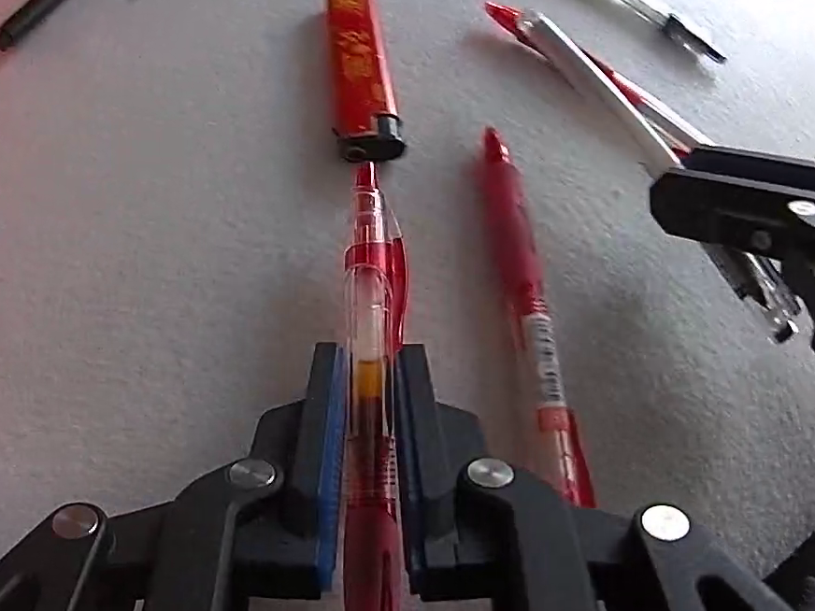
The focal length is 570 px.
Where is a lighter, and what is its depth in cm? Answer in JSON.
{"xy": [364, 70], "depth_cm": 17.7}
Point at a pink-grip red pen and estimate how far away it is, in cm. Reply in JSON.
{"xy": [526, 300], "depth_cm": 14.2}
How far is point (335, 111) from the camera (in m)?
0.175
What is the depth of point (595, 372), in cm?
14.0
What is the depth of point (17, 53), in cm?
18.5
